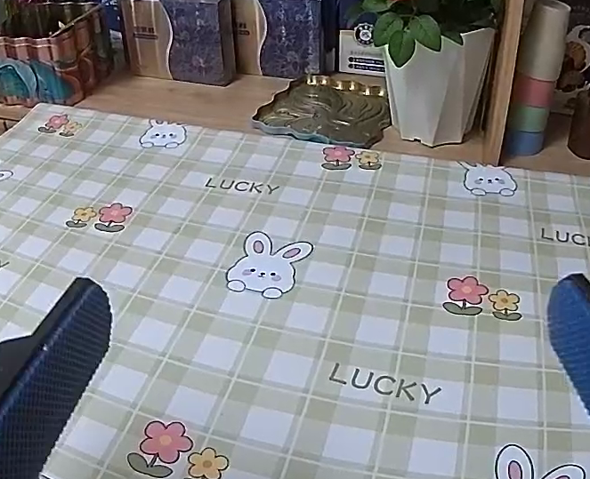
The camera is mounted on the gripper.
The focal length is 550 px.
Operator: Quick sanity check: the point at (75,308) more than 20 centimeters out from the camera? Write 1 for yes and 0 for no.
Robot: 0
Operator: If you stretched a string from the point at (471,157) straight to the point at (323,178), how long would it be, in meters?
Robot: It's about 0.240 meters.
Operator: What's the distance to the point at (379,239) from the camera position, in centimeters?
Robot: Approximately 59.9 centimeters.
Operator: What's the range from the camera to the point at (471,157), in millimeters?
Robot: About 772 millimeters from the camera.
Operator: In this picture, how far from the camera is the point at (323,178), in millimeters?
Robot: It's about 693 millimeters away.
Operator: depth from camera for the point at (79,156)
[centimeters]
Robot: Roughly 74.5 centimeters from the viewpoint.
